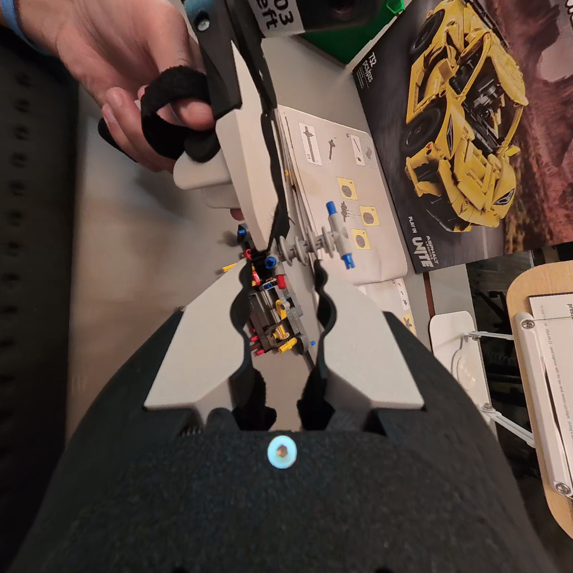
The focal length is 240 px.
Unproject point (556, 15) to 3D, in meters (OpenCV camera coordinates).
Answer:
(0.280, -0.281, 0.249)

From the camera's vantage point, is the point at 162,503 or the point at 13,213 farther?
the point at 13,213

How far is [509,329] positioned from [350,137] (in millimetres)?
2255

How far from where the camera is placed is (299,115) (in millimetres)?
347

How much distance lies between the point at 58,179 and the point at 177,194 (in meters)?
0.088

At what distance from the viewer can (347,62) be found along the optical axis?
0.422 meters

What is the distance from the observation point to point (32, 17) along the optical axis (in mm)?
152

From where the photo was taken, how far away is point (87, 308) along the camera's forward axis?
0.192m

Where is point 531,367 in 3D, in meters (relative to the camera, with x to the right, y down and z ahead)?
(0.307, 0.101, 0.301)

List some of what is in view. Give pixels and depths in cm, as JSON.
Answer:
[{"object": "yellow car", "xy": [465, 124], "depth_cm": 32.7}, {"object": "axle assembly", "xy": [310, 245], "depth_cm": 13.4}]

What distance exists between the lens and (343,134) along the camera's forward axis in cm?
39.2

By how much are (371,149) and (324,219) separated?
206 millimetres

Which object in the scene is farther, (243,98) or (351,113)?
(351,113)

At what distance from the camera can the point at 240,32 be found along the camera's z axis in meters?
0.126

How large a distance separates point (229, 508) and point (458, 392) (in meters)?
0.062

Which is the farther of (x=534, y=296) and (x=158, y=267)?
(x=534, y=296)

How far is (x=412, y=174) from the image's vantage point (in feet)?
1.294

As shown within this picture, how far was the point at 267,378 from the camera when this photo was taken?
0.261m
